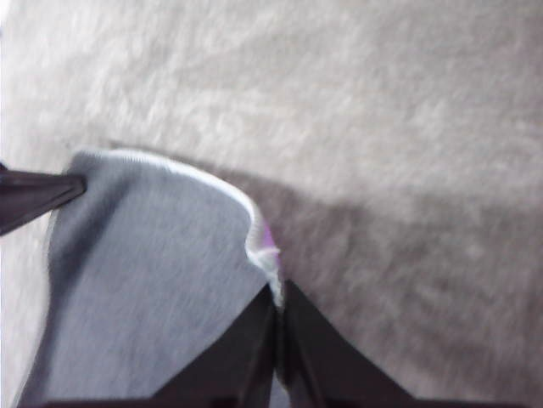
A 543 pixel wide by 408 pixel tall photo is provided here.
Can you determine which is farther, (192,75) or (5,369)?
(5,369)

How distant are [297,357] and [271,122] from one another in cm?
10.6

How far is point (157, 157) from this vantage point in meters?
0.221

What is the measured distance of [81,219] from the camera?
0.854 ft

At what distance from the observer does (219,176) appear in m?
0.185

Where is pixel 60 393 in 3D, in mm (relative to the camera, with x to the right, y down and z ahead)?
(-139, 122, 245)

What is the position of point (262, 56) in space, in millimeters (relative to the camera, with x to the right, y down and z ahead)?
(-8, -68, 179)

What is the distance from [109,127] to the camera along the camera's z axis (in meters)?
0.282

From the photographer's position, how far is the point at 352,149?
0.447ft

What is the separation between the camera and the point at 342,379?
72 mm

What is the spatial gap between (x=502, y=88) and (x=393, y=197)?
0.042 meters

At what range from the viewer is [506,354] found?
0.312 feet

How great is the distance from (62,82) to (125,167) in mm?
211

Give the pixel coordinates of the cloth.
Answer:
(153, 280)

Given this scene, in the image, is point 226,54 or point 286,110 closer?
point 286,110

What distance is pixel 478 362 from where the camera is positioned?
0.099 metres

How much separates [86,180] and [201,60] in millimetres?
122

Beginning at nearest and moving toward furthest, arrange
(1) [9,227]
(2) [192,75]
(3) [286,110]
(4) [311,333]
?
(4) [311,333]
(3) [286,110]
(2) [192,75]
(1) [9,227]
